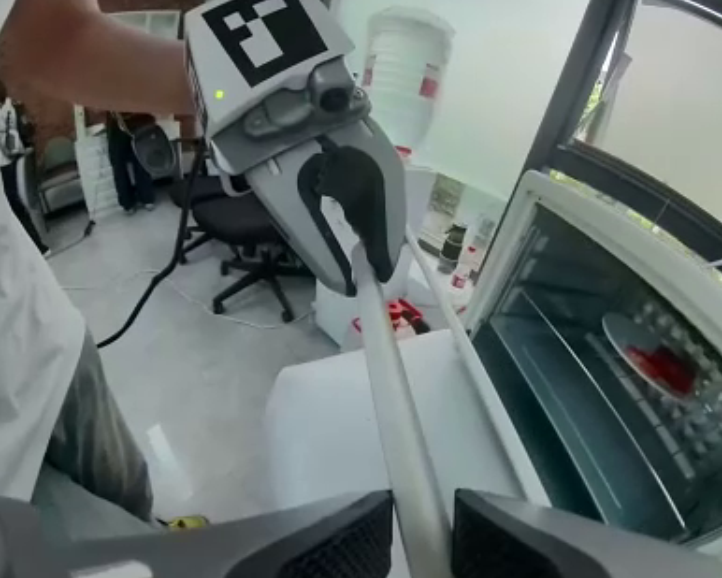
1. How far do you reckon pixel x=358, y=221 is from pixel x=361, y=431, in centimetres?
21.7 cm
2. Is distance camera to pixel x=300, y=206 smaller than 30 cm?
yes
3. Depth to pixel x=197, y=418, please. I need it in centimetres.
97.9 cm
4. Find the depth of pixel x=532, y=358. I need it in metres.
0.283 m
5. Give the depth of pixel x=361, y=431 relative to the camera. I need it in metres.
0.290 m
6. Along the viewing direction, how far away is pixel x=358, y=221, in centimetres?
22.8 cm
